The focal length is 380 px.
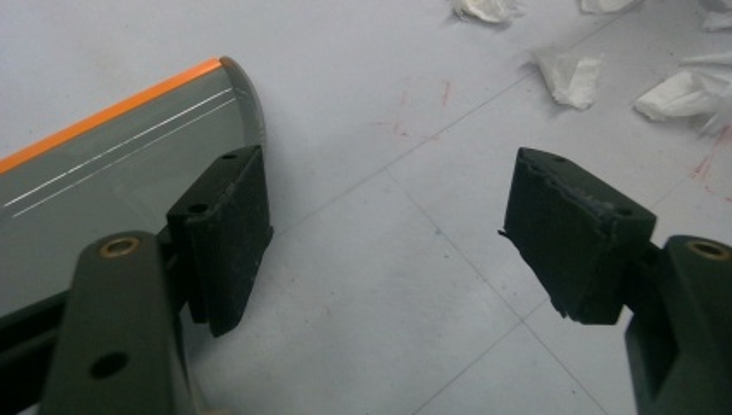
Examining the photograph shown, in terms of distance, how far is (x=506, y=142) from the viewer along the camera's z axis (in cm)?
19.3

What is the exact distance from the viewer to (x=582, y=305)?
8.1cm

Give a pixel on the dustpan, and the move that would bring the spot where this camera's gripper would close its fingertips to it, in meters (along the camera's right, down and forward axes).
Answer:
(104, 163), offset (-0.145, -0.019, 0.091)

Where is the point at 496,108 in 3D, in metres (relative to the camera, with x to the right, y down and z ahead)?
(0.071, -0.054, 0.204)

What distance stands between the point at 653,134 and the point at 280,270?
0.650 ft

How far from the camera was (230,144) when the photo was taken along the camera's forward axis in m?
0.201

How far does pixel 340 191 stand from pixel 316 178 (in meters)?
0.015

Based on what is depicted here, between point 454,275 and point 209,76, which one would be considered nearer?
point 454,275

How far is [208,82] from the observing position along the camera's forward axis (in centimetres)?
21.9

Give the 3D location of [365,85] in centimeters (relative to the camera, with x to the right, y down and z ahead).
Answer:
(-0.1, -7.1, 21.7)

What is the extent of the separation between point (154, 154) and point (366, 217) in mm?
120

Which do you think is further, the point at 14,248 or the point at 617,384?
the point at 14,248

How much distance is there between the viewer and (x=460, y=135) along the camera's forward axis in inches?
7.77

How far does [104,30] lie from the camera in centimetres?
25.1

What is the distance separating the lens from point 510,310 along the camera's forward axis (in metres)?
0.155

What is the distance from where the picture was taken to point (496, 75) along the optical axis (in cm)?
21.5

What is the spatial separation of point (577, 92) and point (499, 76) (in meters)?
0.042

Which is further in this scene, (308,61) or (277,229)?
(308,61)
